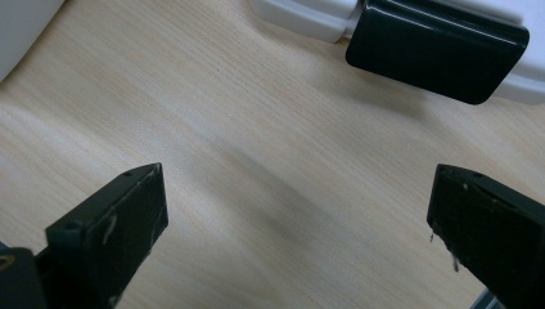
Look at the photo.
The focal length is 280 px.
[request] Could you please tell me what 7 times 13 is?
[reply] It is 91.
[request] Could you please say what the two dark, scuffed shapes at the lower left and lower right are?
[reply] They appear to be the fingers of the gripper.
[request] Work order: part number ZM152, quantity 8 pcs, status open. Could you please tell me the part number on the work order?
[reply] ZM152
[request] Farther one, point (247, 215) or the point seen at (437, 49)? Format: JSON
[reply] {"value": "point (247, 215)"}
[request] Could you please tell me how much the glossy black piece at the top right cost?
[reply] Sorry, the photo can't show that.
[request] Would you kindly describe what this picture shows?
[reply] A gripper's two dark fingers reach over a pale wood-grain surface, with a white object bearing a glossy black piece at the top right and part of another pale object at the top left.
